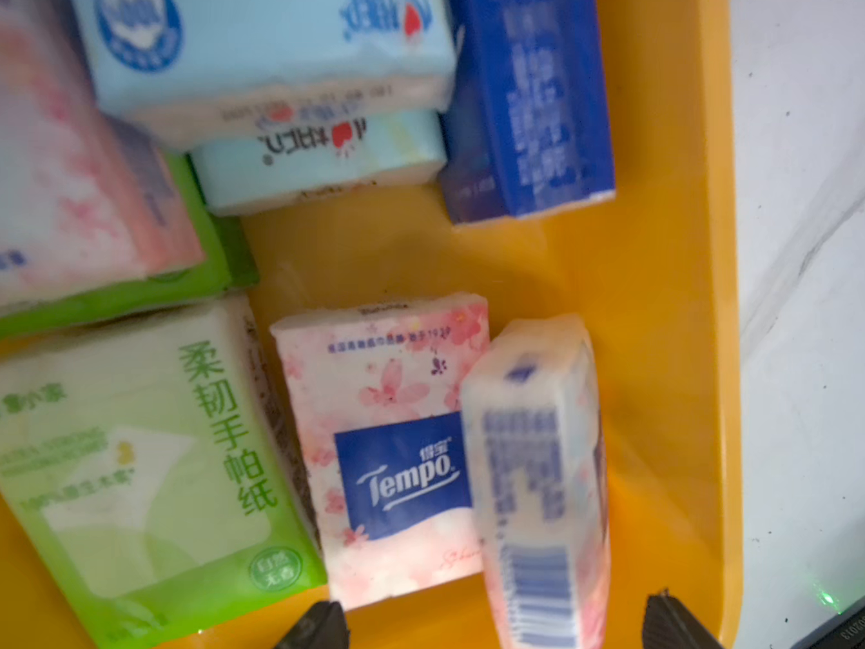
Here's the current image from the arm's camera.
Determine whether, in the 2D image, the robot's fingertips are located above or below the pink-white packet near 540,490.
below
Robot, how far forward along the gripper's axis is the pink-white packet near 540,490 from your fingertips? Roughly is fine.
0.01 m
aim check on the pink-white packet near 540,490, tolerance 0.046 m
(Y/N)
Y
